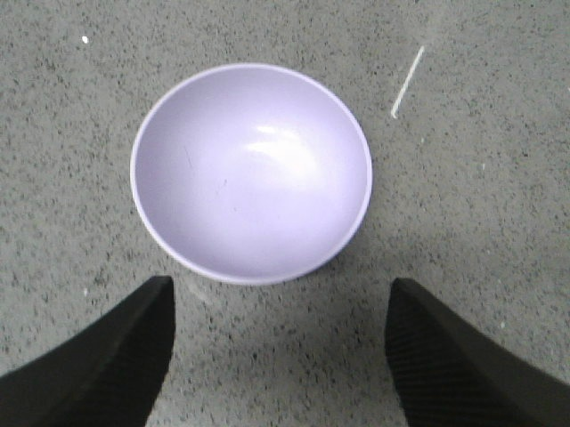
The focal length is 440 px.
* **the bowl distance along gripper axis:** 181 millimetres
* **the bowl sideways correction:** 20 millimetres to the left
